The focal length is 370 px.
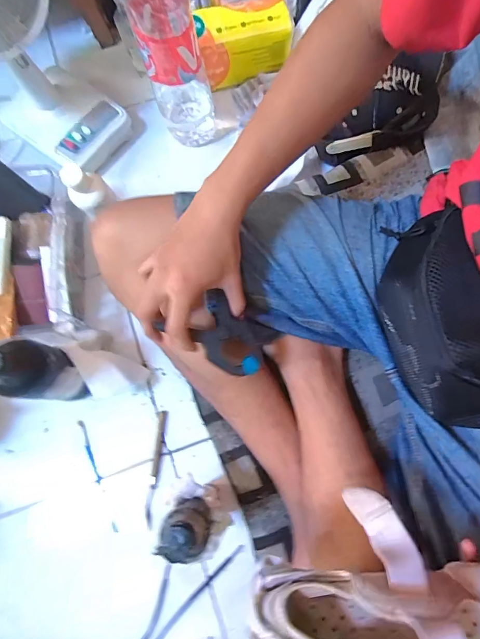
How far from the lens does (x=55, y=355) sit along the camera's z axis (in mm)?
474

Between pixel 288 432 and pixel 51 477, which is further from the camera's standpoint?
pixel 51 477

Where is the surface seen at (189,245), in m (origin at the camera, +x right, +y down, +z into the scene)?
(-0.044, -0.071, 0.368)

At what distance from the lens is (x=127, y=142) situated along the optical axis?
0.664m

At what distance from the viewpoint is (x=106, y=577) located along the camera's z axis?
51.4 cm

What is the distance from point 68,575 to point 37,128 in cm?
66.7

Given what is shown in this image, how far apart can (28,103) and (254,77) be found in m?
0.366

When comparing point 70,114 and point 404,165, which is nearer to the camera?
point 404,165

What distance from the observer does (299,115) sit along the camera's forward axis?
345 mm

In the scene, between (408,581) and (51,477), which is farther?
(51,477)

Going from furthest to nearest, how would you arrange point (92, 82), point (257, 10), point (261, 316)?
point (92, 82)
point (257, 10)
point (261, 316)

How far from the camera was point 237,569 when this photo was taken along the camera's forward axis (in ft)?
1.603

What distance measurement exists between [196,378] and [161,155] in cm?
41.0

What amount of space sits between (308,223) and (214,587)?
486mm

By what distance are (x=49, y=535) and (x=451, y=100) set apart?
86.9cm

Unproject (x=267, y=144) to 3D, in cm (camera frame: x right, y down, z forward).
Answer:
(3.0, -16.2, 34.7)

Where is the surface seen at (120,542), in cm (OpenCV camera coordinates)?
(-15.8, 30.8, 52.3)

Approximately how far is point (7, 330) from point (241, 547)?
1.418 ft

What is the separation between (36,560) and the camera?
0.531 m

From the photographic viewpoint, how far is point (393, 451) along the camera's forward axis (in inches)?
17.47

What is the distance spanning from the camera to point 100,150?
63.2cm

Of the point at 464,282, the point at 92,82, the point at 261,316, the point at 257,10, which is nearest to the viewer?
the point at 464,282

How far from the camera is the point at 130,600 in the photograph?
19.67 inches
